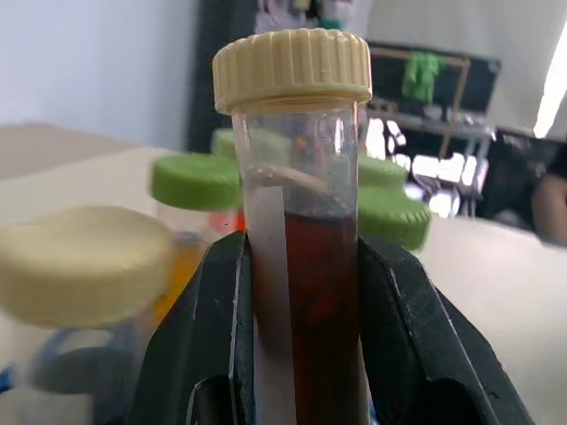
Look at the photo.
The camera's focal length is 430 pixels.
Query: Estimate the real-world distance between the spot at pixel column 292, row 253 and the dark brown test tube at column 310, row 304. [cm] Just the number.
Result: 1.0
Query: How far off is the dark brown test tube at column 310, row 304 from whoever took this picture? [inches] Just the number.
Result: 3.3
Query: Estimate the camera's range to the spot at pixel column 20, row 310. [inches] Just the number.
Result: 3.4
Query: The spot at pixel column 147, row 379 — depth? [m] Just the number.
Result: 0.057
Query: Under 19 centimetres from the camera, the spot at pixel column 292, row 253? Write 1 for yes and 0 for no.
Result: 1
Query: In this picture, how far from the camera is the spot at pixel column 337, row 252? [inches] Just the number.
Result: 3.3
